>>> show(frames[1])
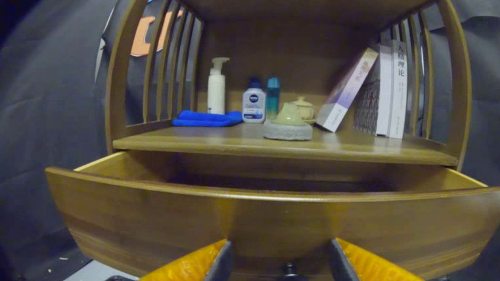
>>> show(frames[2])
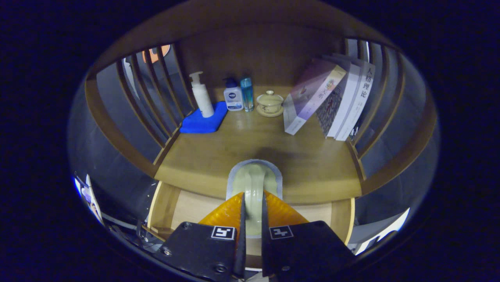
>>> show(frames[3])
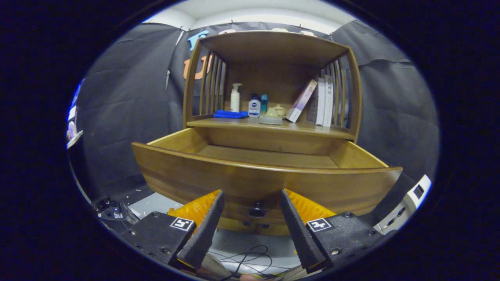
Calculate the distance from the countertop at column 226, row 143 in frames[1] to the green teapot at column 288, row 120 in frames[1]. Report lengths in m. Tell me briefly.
About 0.10 m.
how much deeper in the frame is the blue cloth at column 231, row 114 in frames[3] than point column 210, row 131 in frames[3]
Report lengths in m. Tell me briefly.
Roughly 0.07 m farther from the camera.
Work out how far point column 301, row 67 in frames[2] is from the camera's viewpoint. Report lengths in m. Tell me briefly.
Looks like 0.28 m.
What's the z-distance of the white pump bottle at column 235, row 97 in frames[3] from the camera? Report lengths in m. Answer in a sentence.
The depth is 0.59 m.
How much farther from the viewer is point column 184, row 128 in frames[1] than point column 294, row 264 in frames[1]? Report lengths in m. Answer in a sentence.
I'd say 0.30 m.
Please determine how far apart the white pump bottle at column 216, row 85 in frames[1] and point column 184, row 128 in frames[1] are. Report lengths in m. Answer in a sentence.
It's about 0.17 m.
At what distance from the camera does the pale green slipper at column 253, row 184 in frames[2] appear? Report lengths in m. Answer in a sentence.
That's 0.14 m.
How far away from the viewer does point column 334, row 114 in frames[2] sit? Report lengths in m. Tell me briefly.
Around 0.25 m.
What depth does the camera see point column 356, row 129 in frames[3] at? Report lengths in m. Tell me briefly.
Maybe 0.28 m.
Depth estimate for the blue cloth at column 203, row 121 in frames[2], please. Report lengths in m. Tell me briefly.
Looks like 0.37 m.
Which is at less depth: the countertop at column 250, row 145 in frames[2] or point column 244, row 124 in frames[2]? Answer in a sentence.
That's the countertop at column 250, row 145 in frames[2].
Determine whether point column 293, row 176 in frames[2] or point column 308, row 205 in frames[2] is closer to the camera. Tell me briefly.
Going with point column 293, row 176 in frames[2].
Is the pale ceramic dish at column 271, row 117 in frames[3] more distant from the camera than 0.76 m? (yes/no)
No
